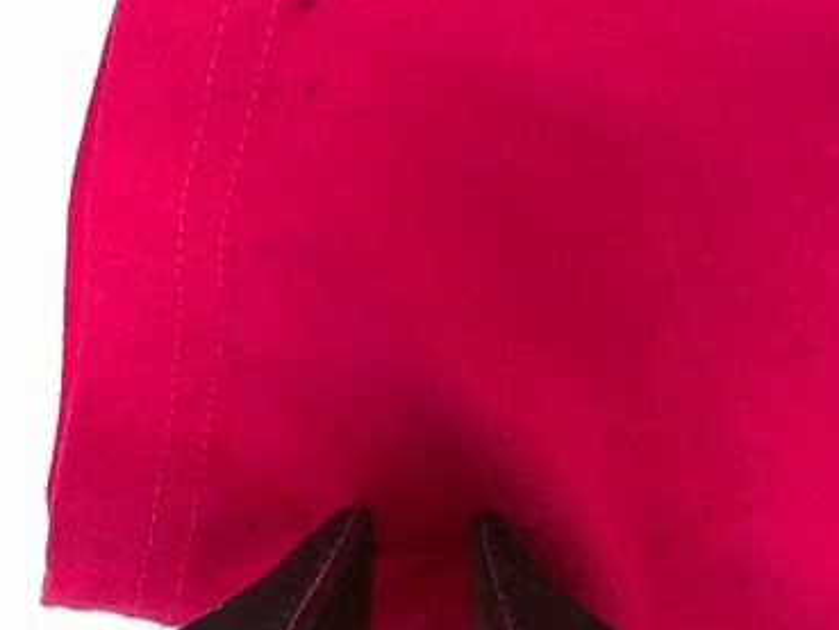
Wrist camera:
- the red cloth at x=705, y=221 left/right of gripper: right
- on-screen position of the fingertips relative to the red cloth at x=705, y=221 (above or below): below
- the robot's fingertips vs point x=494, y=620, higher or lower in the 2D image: higher
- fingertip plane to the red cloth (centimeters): 3.2
